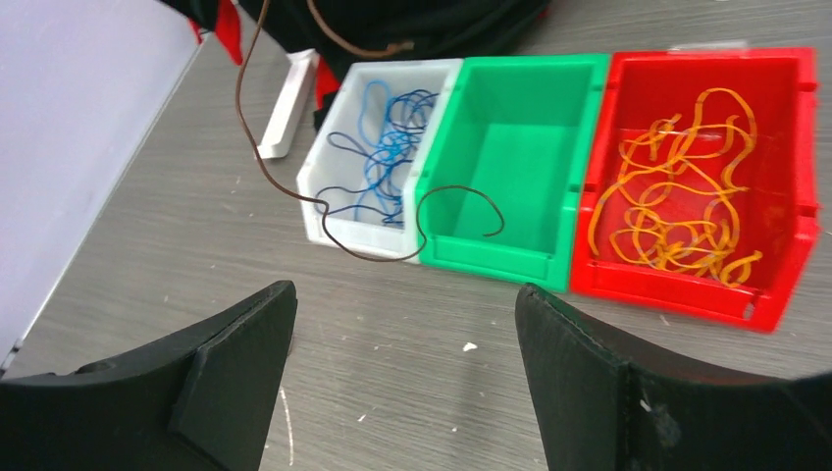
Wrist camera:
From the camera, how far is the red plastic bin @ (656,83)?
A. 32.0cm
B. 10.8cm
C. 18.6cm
A.
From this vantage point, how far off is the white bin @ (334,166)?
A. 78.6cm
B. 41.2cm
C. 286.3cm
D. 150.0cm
B.
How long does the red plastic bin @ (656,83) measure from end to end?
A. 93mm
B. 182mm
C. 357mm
B.
